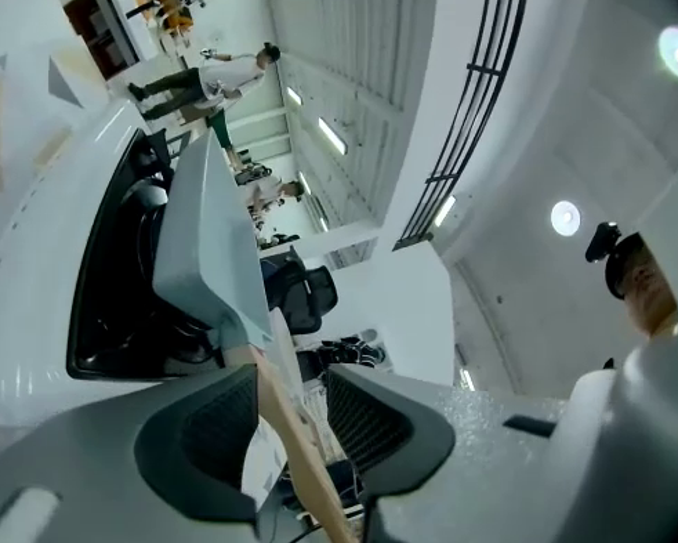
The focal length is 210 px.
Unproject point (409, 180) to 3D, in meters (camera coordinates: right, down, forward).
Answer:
(0.834, -1.035, 2.298)

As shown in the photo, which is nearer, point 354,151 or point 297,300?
point 297,300

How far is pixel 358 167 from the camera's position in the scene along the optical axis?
137.79 inches

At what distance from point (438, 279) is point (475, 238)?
233.7 cm

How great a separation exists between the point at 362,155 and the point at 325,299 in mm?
2852

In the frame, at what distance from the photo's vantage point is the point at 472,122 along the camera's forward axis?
2060mm

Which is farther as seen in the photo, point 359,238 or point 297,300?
point 359,238

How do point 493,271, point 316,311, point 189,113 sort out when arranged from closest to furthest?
point 316,311 → point 189,113 → point 493,271

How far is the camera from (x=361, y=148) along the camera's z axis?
3.116 m

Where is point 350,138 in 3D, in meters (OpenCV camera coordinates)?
(0.260, -2.293, 3.299)

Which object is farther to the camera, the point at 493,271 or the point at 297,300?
the point at 493,271

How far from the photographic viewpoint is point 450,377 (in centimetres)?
314.3

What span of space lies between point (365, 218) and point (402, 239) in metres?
1.284

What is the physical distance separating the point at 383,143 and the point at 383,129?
0.624ft

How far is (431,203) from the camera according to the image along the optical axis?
10.901 feet

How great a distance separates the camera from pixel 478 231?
4810 mm

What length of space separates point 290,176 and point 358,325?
3977mm

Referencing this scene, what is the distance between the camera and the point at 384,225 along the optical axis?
9.818 feet

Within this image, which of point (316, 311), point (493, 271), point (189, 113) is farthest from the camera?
point (493, 271)

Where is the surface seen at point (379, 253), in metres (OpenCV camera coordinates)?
(0.721, -0.319, 3.775)

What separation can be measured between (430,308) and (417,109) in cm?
299.8

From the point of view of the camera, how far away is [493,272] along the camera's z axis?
192.56 inches

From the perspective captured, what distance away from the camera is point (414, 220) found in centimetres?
361.9
